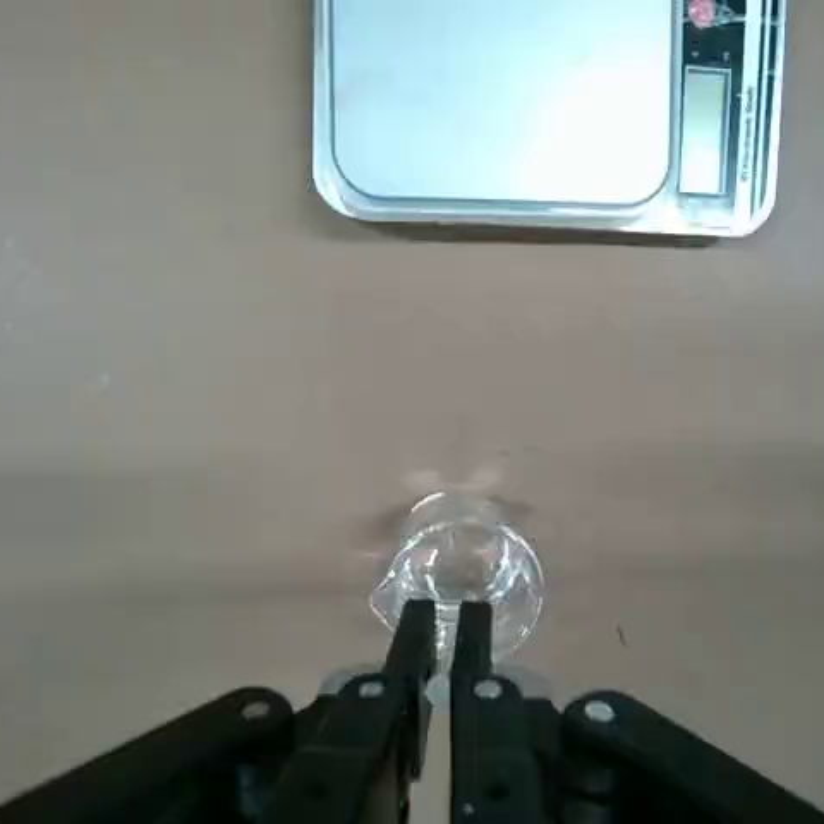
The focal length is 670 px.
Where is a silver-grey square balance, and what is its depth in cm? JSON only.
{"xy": [625, 115], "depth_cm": 27.3}
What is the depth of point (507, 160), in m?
0.269
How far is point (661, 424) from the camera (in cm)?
32.3
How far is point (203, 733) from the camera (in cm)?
9.7
